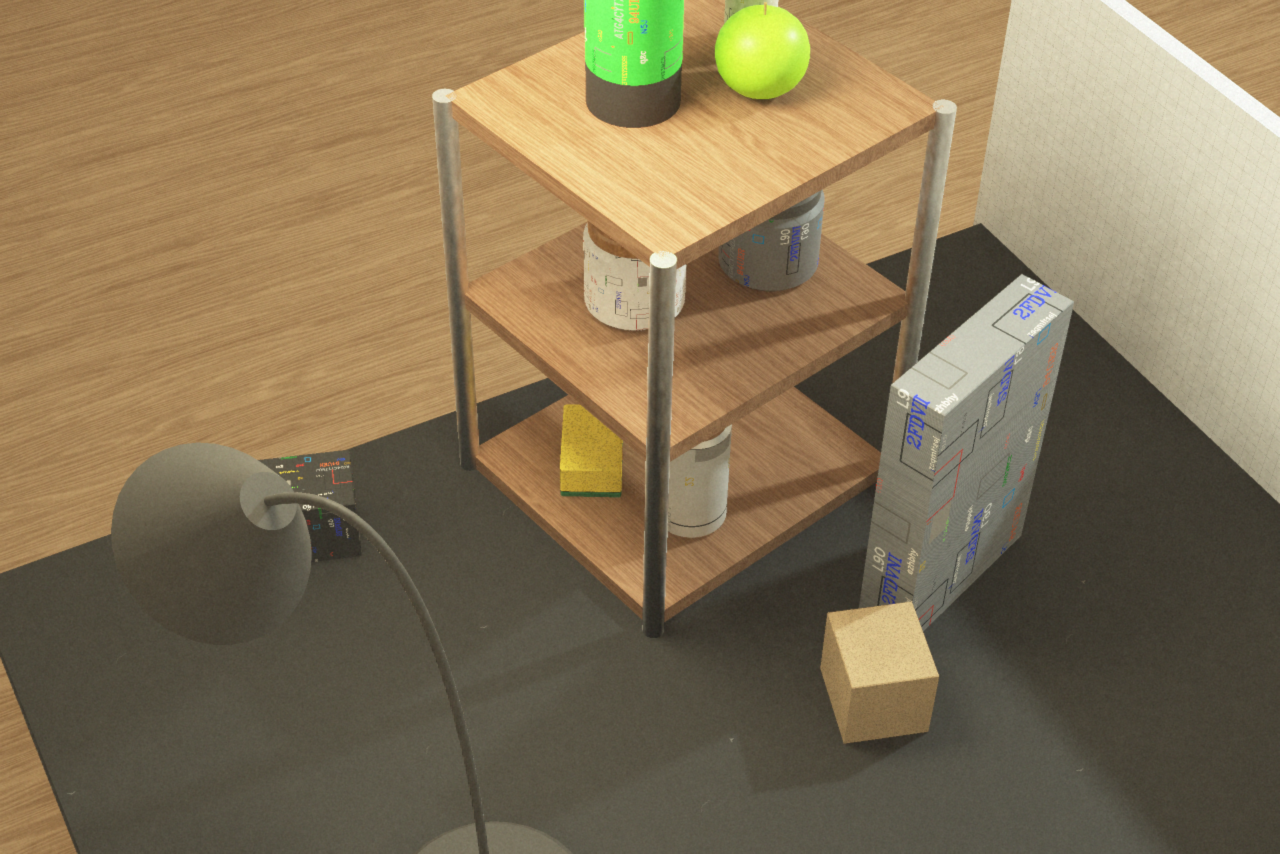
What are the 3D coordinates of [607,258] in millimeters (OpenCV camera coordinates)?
(-27, -139, 1580)

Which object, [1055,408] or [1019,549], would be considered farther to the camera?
[1055,408]

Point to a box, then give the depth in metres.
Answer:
(963, 451), 1.536 metres

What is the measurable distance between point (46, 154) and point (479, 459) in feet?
6.419

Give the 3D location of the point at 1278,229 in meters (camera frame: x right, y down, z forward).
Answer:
(0.558, -0.173, 1.674)

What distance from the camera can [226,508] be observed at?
1.239 meters

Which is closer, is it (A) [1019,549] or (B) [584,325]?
(B) [584,325]

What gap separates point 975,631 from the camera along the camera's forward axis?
168.3cm

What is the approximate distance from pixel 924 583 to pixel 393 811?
0.480m

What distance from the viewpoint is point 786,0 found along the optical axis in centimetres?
384.5

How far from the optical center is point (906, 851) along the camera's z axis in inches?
59.90

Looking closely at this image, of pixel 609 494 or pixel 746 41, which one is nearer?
pixel 746 41

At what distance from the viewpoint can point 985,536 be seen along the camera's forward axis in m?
1.685

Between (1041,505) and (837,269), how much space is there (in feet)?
1.013

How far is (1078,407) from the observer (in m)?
1.887

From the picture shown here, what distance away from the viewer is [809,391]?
6.228ft

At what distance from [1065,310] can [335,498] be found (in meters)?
0.649

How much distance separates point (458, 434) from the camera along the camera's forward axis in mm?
1788
